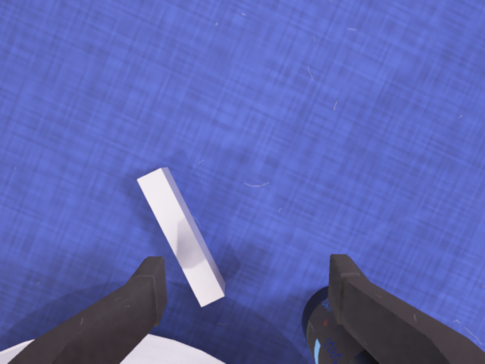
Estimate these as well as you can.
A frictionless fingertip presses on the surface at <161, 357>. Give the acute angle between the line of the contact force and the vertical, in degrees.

about 35 degrees

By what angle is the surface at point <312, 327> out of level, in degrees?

about 90 degrees

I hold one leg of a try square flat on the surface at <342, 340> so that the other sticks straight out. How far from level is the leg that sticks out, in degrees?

about 0 degrees

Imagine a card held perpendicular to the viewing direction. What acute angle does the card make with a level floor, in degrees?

about 5 degrees

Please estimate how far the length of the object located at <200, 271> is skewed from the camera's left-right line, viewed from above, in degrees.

about 64 degrees

